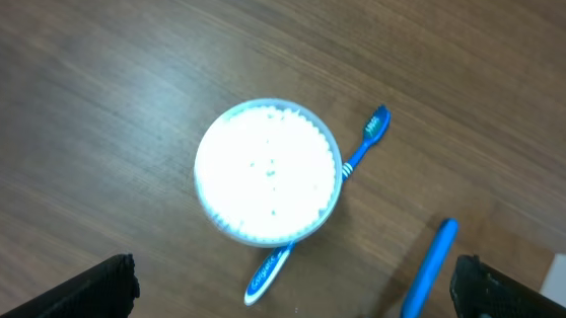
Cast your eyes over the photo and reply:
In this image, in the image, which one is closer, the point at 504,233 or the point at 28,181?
the point at 28,181

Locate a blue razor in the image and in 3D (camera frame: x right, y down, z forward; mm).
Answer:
(429, 271), at (113, 87, 249)

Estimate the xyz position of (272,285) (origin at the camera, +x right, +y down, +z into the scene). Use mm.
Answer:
(-8, 95, 250)

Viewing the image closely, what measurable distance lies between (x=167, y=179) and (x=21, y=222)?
0.344 feet

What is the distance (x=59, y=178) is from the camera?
0.248m

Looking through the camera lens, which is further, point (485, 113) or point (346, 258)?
point (485, 113)

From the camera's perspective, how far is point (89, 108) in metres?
0.258

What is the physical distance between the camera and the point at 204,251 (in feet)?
0.818

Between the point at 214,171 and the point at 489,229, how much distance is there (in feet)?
0.775

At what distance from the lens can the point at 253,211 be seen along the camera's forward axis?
7.13 inches

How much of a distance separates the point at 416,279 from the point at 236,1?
272mm

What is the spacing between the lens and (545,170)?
28.3 centimetres

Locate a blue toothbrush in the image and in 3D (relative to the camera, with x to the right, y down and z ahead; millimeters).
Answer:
[376, 129], at (76, -24, 263)

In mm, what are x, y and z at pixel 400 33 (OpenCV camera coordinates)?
(106, -113, 290)

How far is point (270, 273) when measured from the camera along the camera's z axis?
9.56 inches

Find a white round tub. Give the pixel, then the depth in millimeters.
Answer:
[267,170], 184 millimeters

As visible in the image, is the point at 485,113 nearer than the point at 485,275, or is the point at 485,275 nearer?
the point at 485,275

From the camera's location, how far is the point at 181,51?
0.271 metres

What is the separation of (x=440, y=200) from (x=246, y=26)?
219 millimetres

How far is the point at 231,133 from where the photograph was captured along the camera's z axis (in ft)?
0.599
